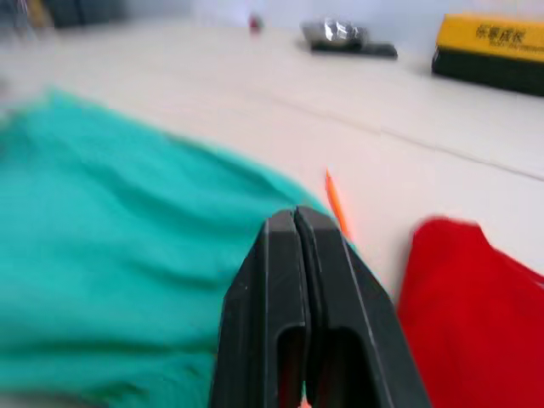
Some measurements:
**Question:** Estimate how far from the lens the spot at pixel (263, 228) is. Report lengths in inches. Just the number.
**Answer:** 3.0

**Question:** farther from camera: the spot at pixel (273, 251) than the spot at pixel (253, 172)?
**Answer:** No

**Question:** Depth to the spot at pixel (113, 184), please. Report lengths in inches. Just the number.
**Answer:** 9.2

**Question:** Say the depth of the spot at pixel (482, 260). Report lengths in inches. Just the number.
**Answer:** 7.5

